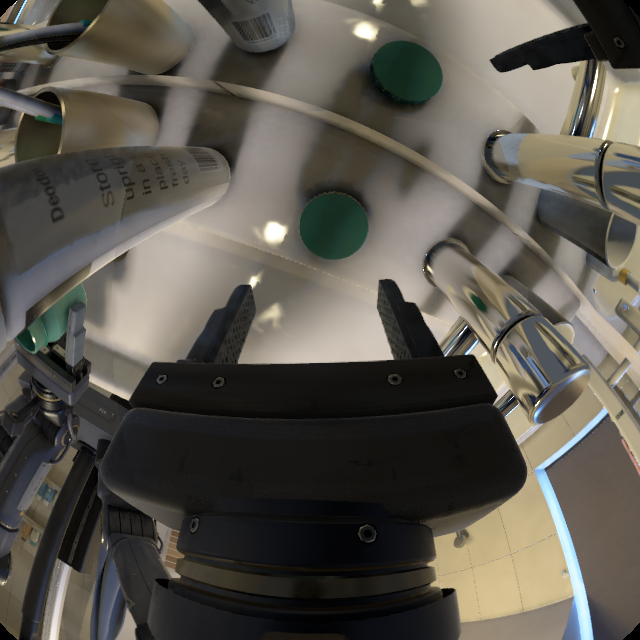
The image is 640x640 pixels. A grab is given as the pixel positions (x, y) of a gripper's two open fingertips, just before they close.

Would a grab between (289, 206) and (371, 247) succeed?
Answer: Yes

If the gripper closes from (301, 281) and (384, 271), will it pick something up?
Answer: No

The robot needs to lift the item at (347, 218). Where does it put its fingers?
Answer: [[288, 233], [377, 216]]

